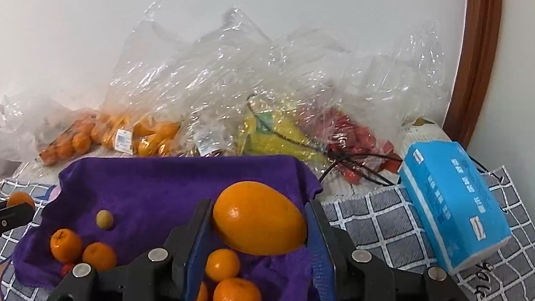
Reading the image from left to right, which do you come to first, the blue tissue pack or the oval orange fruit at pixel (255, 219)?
the oval orange fruit

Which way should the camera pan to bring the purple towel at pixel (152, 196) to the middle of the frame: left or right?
left

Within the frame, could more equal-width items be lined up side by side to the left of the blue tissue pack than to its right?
yes

